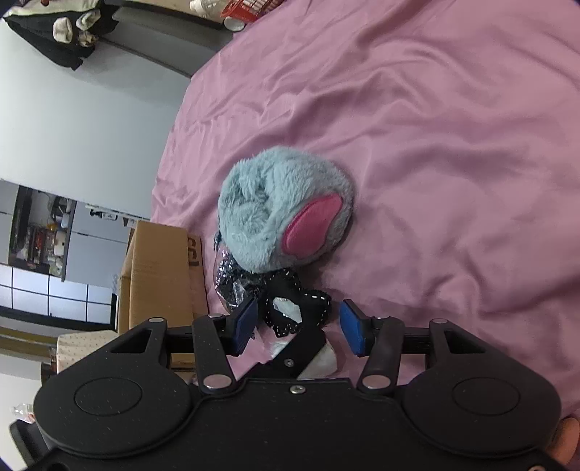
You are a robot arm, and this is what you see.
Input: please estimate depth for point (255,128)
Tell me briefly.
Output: Looks like 29.8 cm.
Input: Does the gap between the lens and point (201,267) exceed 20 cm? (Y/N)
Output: Y
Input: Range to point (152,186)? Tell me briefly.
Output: About 137.6 cm.
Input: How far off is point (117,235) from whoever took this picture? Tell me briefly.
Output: Somewhere near 215.9 cm.
